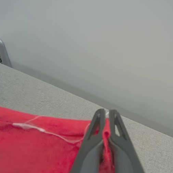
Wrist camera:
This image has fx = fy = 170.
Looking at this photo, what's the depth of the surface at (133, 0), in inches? 13in
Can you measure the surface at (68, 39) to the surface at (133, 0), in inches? 8in
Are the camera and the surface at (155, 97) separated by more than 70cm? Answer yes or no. no
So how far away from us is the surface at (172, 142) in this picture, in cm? 33cm
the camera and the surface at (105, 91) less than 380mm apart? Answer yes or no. no
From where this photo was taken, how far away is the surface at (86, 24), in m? 0.43m
